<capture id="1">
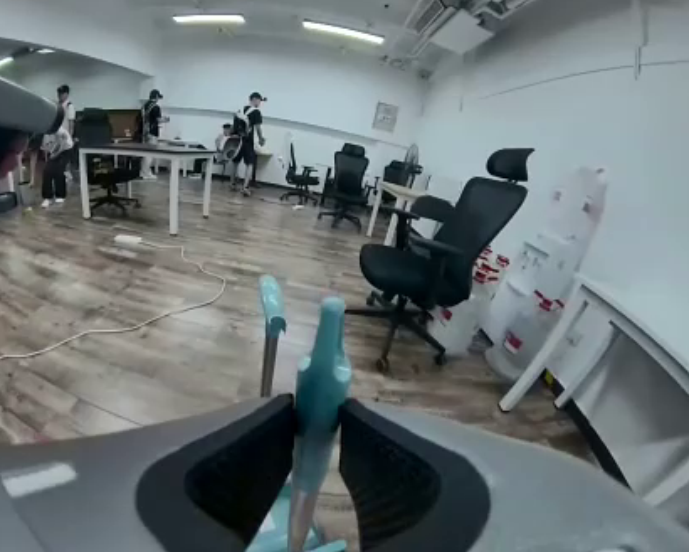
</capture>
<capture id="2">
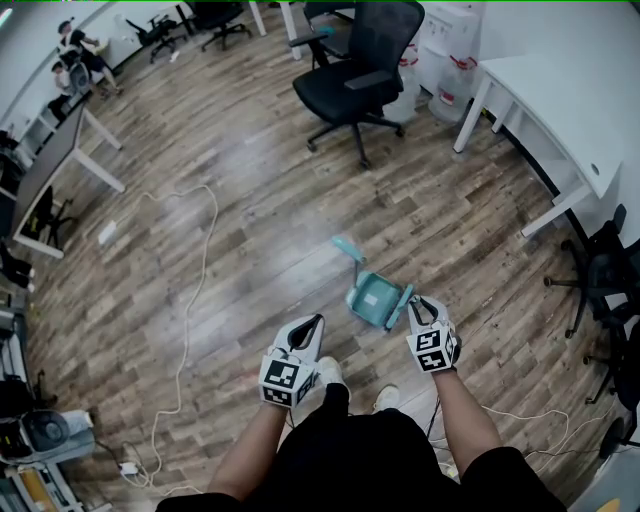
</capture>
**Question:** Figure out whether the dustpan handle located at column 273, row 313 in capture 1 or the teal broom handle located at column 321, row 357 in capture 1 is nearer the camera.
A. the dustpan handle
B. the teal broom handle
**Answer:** B

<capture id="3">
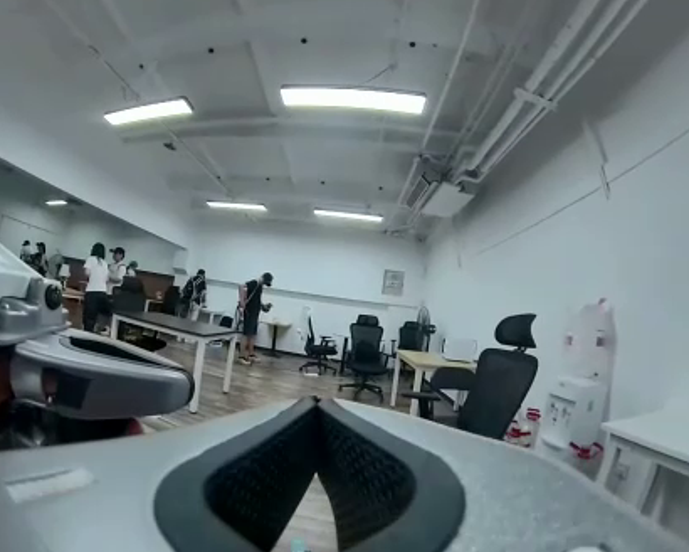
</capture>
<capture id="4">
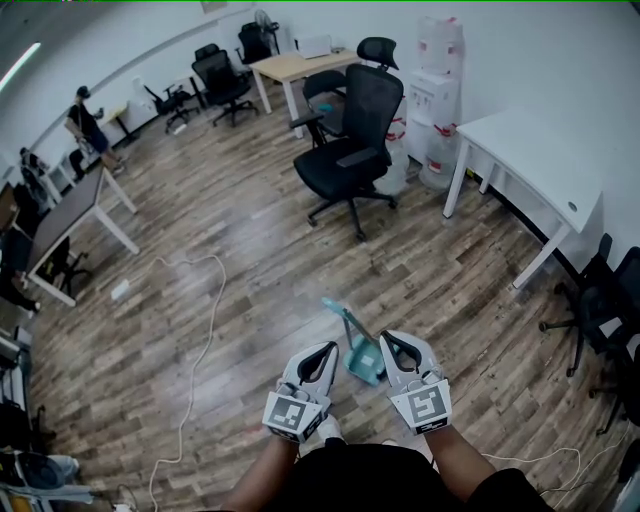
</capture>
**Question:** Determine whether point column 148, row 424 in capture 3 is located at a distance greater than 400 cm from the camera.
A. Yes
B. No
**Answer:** B

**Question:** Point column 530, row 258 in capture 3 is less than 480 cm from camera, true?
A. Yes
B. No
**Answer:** A

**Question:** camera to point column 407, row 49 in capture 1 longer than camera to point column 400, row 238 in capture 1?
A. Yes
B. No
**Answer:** A

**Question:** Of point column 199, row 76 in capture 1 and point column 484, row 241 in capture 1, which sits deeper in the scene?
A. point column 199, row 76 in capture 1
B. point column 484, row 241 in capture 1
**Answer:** A

